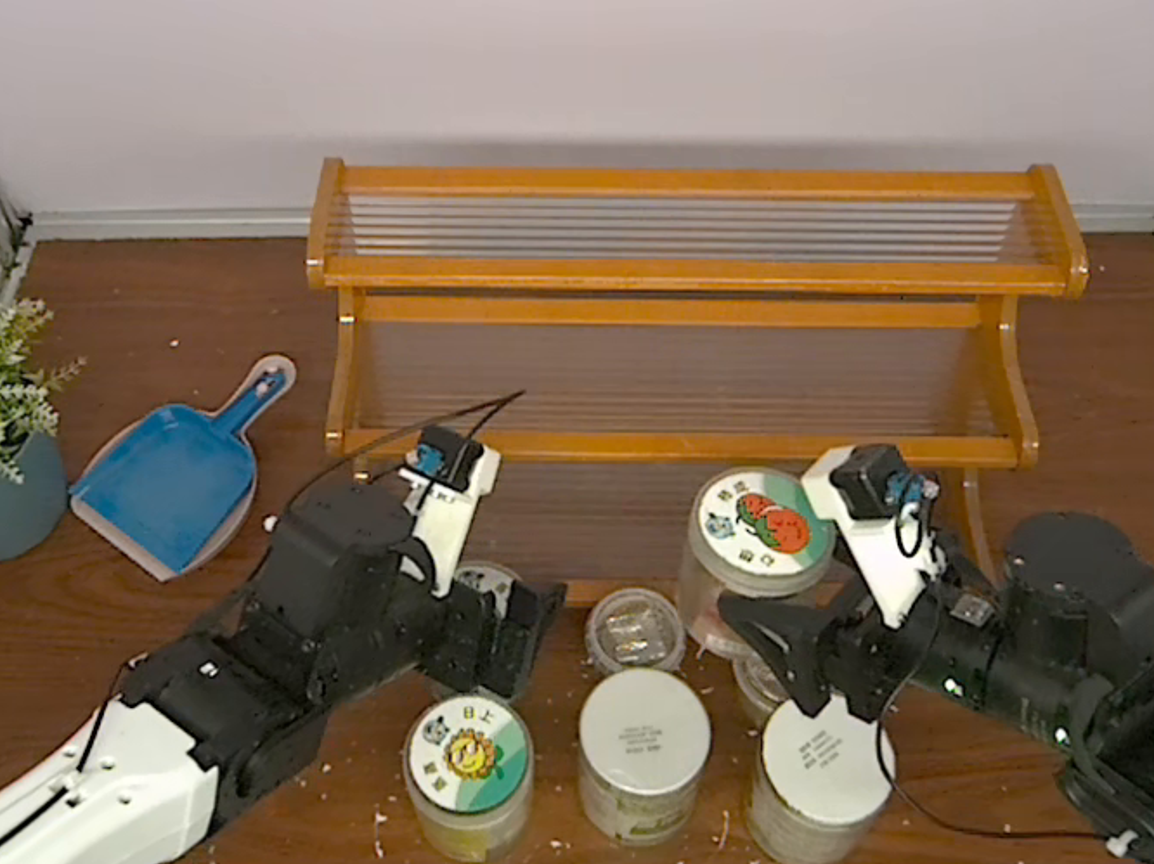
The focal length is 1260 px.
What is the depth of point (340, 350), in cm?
91.7
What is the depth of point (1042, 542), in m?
0.588
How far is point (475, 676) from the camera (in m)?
0.725
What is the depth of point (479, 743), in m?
0.811
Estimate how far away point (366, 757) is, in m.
0.900
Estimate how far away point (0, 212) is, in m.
1.254
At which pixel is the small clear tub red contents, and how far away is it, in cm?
(631, 627), 89.3 cm
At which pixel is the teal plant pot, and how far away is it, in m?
(4, 515), 0.915 m
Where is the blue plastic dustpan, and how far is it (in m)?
(170, 485), 1.048 m
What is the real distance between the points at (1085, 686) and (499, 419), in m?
0.314
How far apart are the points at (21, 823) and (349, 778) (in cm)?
41.1
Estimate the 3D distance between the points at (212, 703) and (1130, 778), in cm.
41.8
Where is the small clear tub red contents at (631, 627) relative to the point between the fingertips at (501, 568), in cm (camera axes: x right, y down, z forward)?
9.1, 5.5, 6.8
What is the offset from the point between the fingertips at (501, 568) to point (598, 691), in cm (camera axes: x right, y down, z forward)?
6.4, 8.1, 0.1
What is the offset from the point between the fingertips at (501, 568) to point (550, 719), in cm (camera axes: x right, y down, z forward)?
3.2, 9.9, 0.1
